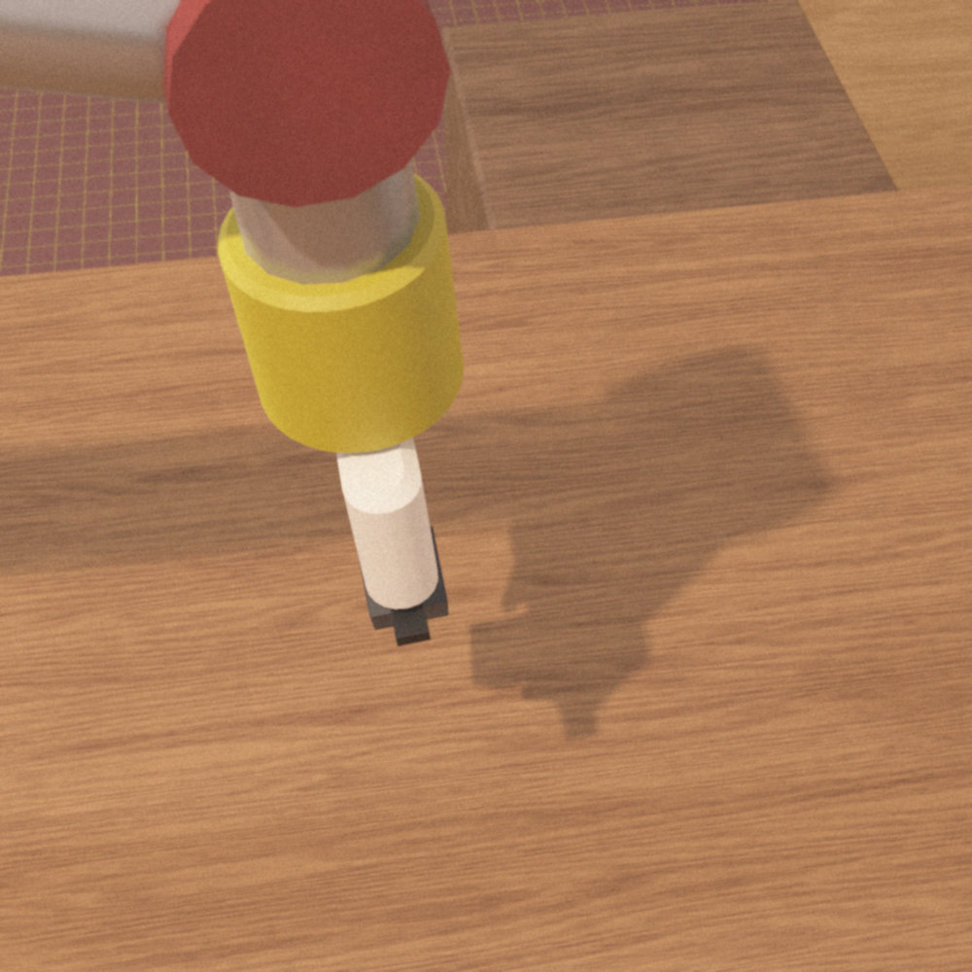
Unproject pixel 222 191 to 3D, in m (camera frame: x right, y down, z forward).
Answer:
(-0.350, -0.390, 1.947)

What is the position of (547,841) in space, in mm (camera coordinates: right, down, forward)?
(26, 151, 623)

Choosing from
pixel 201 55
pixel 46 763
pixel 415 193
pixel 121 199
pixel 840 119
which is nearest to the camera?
pixel 201 55

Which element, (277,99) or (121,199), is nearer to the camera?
(277,99)

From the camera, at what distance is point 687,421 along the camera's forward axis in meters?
0.782

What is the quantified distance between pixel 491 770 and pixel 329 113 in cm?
36.6

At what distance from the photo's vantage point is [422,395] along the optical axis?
1.454ft

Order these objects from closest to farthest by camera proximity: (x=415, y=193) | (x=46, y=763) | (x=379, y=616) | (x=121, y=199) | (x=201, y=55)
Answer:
(x=201, y=55), (x=415, y=193), (x=379, y=616), (x=46, y=763), (x=121, y=199)

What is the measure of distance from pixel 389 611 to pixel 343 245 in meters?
0.184

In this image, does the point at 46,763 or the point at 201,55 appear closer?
the point at 201,55

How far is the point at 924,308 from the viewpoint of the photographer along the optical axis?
840 millimetres

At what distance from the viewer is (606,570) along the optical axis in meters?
0.717

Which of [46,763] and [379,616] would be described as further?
[46,763]

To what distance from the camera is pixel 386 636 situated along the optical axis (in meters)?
0.691

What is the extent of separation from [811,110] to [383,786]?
650 millimetres

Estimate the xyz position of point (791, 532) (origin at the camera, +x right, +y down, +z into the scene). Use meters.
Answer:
(0.153, 0.023, 0.733)

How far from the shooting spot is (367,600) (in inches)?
21.43

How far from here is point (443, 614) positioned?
56.9cm

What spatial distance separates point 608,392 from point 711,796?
0.246 m

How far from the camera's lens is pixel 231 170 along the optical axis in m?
0.356

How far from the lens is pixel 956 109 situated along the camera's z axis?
1.831m

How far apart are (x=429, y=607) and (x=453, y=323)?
0.464ft

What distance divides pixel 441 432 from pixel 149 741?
22.6cm
